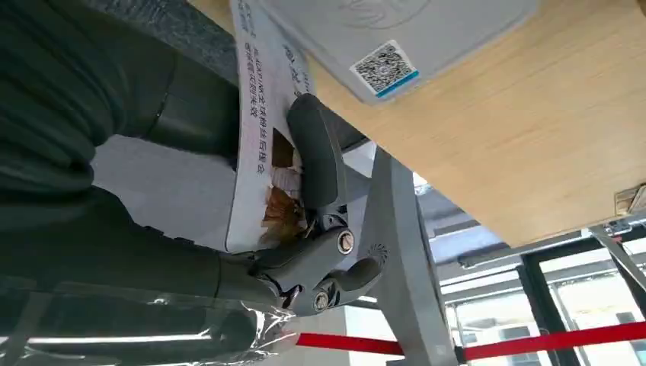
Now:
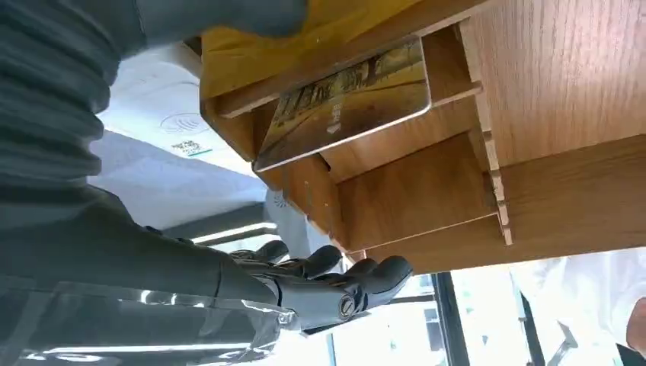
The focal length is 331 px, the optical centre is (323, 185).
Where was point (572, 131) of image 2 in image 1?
out of view
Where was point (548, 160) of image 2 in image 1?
out of view
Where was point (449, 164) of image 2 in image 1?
out of view
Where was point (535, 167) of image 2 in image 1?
out of view
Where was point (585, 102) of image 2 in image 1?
out of view
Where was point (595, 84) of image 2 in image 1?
out of view
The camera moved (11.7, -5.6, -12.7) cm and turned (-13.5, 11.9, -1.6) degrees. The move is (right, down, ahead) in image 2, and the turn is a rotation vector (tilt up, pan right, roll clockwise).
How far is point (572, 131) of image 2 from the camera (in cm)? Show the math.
Match in image 1: out of view, so can't triangulate
Depth ≈ 16.6 cm
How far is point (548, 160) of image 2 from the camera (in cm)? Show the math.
Match in image 1: out of view, so can't triangulate
Depth ≈ 18.0 cm
